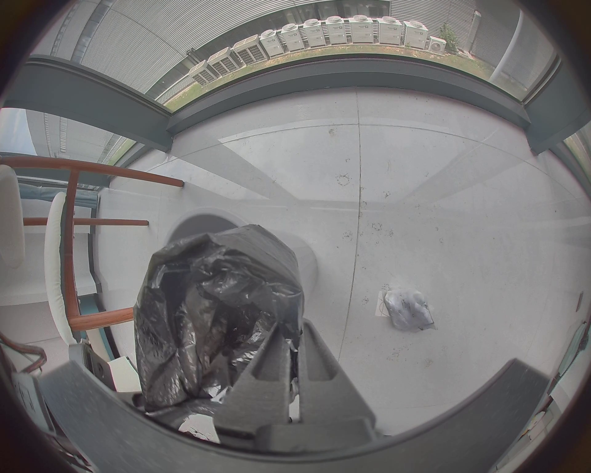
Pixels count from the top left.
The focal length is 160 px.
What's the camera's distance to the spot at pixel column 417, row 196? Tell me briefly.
Depth: 289 millimeters.
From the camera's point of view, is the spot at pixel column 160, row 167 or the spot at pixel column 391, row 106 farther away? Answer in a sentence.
The spot at pixel column 160, row 167 is the farther one.
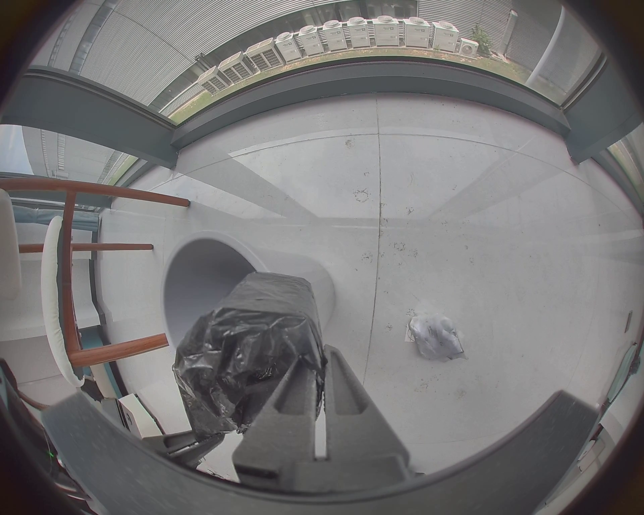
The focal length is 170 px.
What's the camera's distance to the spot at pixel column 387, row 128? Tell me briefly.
Depth: 319 millimeters.
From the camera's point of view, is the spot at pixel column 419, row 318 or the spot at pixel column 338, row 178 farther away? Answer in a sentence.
The spot at pixel column 338, row 178 is the farther one.
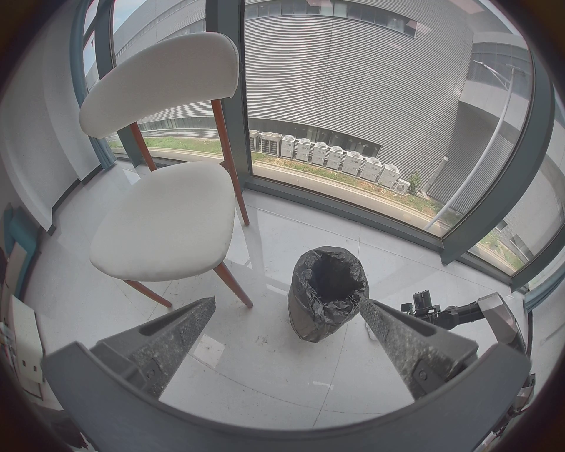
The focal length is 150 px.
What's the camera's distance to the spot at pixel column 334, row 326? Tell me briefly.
Depth: 340 millimeters.
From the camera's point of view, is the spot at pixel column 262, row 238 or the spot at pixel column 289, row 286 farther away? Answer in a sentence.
The spot at pixel column 262, row 238 is the farther one.
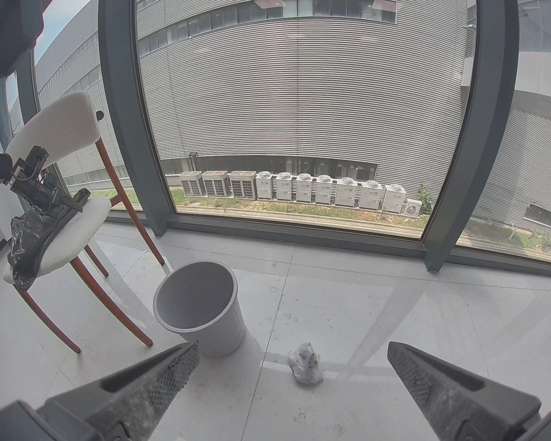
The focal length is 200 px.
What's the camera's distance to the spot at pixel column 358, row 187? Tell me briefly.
Depth: 782 millimeters.
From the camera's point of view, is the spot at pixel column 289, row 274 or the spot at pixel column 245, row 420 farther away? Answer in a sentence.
The spot at pixel column 289, row 274 is the farther one.
